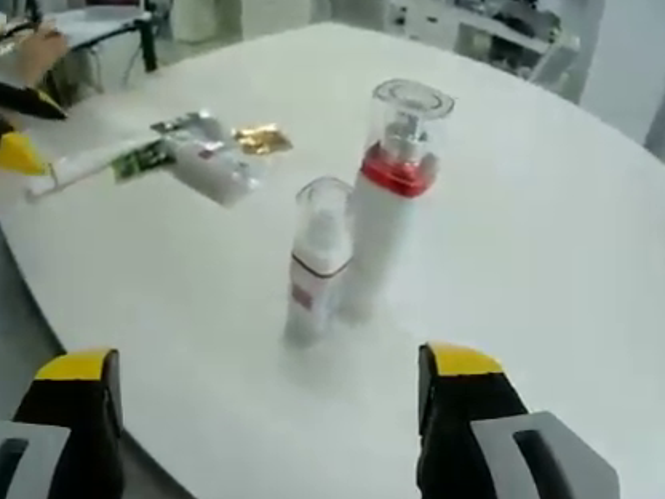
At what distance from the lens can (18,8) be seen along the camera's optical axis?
2.222 feet

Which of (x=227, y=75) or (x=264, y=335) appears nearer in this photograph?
(x=264, y=335)

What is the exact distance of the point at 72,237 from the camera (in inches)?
10.57

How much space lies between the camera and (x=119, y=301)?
23.6cm

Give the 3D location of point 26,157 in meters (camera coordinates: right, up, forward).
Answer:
(-0.231, 0.064, 0.174)

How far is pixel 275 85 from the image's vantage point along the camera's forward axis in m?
0.558

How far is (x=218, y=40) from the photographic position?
2793mm

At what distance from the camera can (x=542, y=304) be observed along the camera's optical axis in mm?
290

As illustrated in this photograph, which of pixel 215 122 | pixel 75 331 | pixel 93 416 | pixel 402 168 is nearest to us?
pixel 93 416

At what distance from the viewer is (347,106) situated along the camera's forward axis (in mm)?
520

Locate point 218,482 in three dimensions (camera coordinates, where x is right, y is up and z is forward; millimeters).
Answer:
(-61, -147, 166)

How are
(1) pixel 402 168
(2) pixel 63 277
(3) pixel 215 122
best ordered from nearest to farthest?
(1) pixel 402 168, (2) pixel 63 277, (3) pixel 215 122

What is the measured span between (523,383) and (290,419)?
187 millimetres

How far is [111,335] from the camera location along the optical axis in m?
0.215

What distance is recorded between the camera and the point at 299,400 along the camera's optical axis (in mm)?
213

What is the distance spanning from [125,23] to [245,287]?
58.9 centimetres

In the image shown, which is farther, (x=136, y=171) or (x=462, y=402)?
(x=136, y=171)

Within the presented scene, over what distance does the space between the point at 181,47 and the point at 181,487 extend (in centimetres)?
360.4

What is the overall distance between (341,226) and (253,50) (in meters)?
0.737

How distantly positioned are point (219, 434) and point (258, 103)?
475 millimetres

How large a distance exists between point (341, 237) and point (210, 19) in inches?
139.74

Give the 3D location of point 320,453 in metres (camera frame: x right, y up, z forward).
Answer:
(-0.001, -0.131, 0.190)

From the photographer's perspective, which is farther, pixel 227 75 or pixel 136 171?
pixel 227 75
